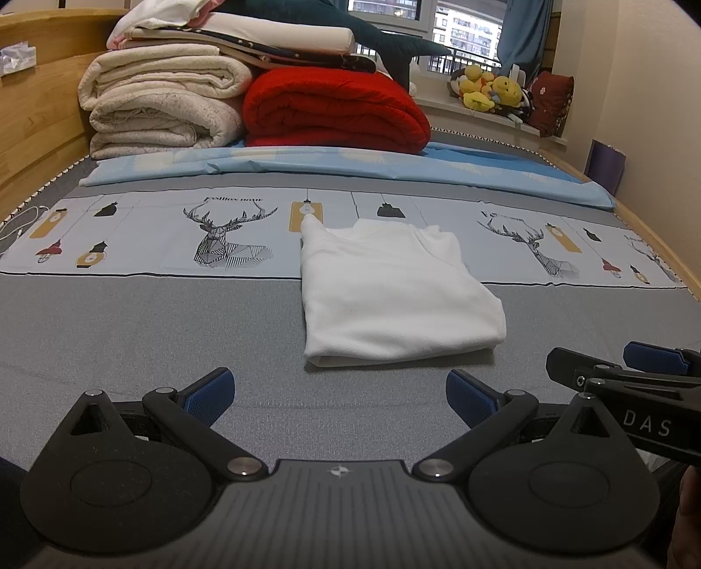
### Based on this photo, what's the distance between the spot at 518,242 and the blue sheet at 351,166?
~44.3 cm

### How far into the scene is the small white garment at 394,293, counting from the camera?
~36.7 cm

### Tell me which of the grey bed cover at 132,333 and the red blanket at 333,110 sits nearer to the lens.
the grey bed cover

